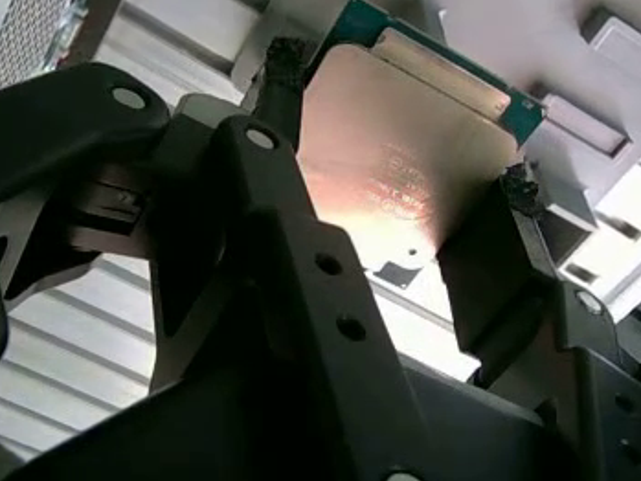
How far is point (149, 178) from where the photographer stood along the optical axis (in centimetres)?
10.3

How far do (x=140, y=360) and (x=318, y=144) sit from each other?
1.340ft

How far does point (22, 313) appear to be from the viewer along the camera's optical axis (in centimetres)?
49.2

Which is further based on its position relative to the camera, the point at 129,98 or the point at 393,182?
the point at 393,182

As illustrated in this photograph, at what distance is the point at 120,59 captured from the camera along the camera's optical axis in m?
0.387

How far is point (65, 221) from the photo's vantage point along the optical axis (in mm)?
103

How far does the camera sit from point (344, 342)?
76 mm

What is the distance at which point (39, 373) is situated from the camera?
1.720 feet

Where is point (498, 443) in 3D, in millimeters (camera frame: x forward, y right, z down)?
(84, 20, 23)

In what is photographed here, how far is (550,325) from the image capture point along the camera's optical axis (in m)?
0.114

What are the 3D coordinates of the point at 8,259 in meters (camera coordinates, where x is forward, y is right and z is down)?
(0.092, -0.039, 0.002)

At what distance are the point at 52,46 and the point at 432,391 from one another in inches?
11.94

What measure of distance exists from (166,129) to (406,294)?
0.373 meters

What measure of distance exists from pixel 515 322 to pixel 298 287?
0.060m

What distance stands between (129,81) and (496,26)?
0.951ft

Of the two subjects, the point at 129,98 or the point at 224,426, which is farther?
the point at 129,98

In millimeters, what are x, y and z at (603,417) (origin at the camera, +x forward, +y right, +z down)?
(88, 34, 21)

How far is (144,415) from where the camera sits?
0.224 ft

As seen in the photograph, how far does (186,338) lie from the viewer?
99mm

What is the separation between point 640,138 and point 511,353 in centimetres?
31.2

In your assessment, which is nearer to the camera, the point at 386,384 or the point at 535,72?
the point at 386,384

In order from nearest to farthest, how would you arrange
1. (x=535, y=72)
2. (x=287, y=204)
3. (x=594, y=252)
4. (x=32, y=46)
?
(x=287, y=204) < (x=32, y=46) < (x=535, y=72) < (x=594, y=252)

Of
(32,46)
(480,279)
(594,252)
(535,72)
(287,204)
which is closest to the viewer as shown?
(287,204)
